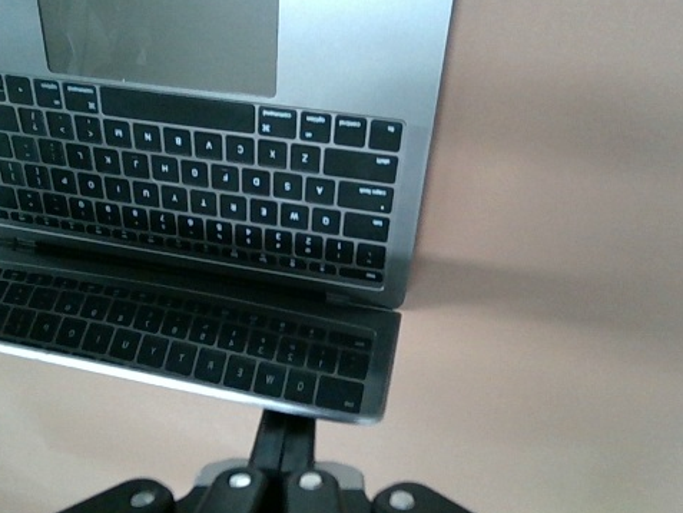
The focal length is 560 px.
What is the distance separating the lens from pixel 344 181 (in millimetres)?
310

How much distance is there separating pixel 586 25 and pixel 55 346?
0.31m

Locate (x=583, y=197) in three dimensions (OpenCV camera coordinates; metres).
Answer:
(0.130, -0.032, 0.298)

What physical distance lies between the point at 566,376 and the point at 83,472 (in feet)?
1.37

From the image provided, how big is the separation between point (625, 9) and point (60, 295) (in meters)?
0.33

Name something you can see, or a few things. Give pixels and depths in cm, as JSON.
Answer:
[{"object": "keyboard", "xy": [189, 171], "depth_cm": 32.2}]

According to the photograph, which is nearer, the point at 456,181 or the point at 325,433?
the point at 456,181

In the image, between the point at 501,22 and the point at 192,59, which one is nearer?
the point at 501,22

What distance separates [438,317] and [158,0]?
0.24 m

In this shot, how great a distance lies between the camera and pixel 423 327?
357 millimetres

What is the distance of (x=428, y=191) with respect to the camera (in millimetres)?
312

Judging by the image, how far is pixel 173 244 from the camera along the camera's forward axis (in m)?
0.35

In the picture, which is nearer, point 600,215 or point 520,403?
point 600,215

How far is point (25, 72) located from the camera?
1.018 feet

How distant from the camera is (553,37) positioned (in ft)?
0.86

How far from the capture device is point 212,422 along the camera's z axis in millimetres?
435

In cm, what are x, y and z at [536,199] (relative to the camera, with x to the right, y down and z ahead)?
(10.6, -3.1, 30.4)

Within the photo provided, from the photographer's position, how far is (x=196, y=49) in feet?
0.94
